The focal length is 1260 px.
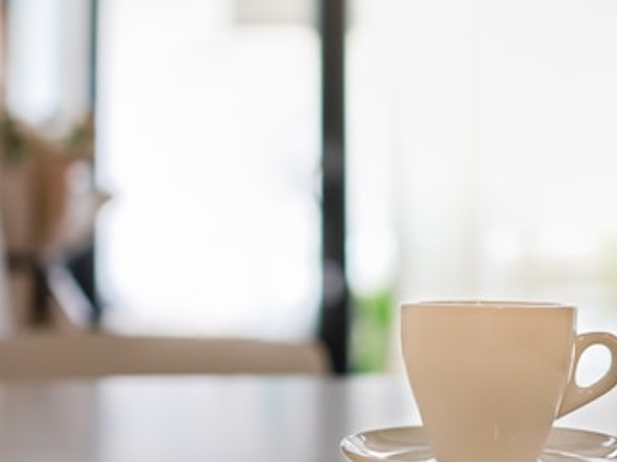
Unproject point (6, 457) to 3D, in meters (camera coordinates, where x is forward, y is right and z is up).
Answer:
(0.72, -0.17, -0.13)

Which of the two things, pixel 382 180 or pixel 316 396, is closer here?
pixel 316 396

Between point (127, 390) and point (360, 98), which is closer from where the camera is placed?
point (127, 390)

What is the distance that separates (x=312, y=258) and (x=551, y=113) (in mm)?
935

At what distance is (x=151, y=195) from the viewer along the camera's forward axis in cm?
405

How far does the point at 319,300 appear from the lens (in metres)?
4.08

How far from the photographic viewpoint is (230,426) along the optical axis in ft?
2.84

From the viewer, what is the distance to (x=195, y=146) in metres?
4.05

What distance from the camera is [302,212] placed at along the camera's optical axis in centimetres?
410

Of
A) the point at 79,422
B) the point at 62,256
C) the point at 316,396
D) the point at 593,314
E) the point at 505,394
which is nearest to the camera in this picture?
the point at 505,394

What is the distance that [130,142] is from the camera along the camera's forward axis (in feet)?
13.3

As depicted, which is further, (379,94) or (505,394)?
(379,94)

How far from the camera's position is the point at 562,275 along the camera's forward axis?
4296 mm

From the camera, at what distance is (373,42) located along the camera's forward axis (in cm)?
412

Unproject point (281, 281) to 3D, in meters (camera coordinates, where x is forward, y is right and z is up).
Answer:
(4.09, -0.09, -0.16)

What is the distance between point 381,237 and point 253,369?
2697 millimetres

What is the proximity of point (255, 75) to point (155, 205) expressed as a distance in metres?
0.53

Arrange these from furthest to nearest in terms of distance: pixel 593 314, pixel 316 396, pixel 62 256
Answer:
1. pixel 593 314
2. pixel 62 256
3. pixel 316 396

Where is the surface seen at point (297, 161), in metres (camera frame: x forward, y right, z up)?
(4.09, -0.04, 0.23)

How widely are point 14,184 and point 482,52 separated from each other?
1.75m

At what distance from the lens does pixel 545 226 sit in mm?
4269

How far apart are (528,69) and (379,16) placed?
0.53 m

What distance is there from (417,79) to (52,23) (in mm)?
1177
